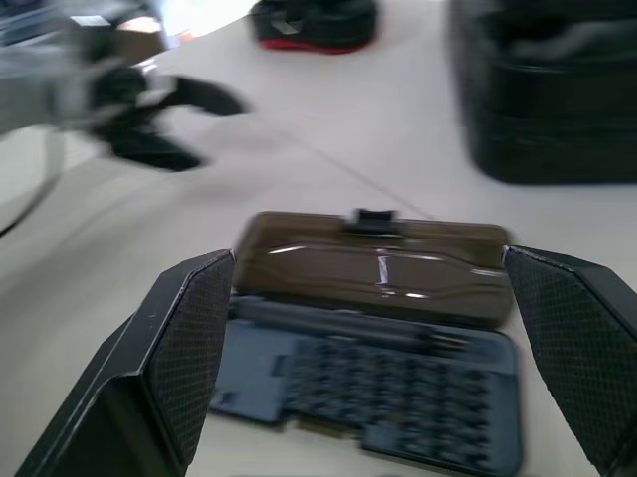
point column 79, row 48 distance from viewpoint (millimeters) = 294
point column 579, row 372 depth from viewpoint (millimeters) = 72
point column 79, row 48 to point column 297, row 143 dist (millimeters) = 216
